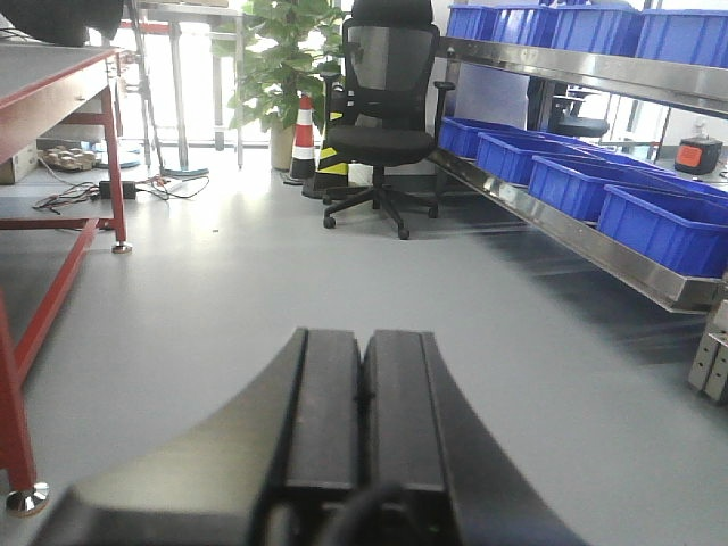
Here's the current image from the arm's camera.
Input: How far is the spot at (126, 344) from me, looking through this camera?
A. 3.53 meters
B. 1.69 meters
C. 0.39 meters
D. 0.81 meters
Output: B
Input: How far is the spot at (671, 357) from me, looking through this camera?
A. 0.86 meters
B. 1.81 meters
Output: B
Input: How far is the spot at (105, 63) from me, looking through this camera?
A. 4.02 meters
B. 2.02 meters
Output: B
